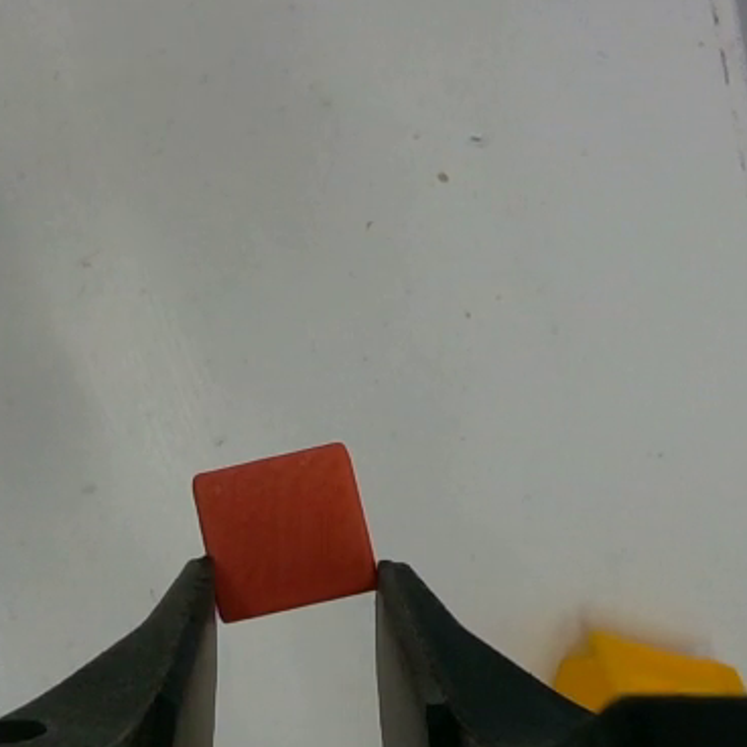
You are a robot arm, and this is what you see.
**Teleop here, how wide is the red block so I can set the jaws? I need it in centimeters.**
Maybe 2.8 cm.

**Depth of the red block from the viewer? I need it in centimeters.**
14.0 cm or so.

